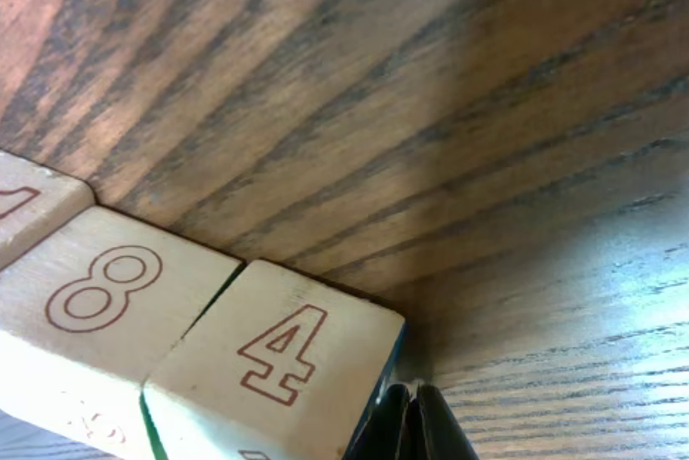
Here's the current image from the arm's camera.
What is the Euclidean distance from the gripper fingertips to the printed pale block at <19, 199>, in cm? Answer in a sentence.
The printed pale block at <19, 199> lies roughly 8.1 centimetres from the fingertips.
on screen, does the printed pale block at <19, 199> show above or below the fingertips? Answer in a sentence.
In the photo, the printed pale block at <19, 199> is above the fingertips.
